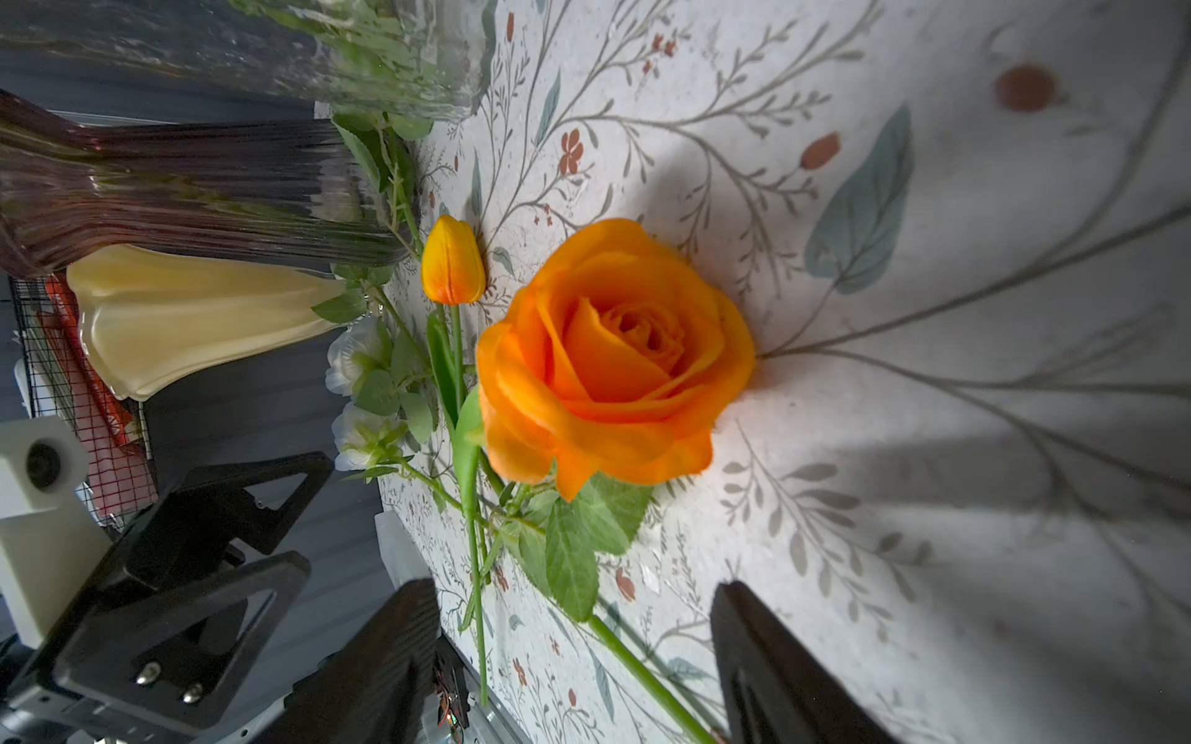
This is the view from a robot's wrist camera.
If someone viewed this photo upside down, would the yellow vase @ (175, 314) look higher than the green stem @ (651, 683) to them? No.
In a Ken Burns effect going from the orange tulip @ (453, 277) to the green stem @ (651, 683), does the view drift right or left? Right.
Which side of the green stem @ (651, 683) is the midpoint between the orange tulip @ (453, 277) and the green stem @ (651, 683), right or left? Left.
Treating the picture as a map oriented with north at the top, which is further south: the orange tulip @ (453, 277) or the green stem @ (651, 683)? The green stem.
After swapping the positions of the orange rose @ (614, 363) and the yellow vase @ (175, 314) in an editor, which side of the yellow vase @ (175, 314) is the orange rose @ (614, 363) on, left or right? Left.
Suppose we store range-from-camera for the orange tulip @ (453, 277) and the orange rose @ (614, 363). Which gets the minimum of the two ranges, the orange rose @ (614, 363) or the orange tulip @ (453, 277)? The orange rose.
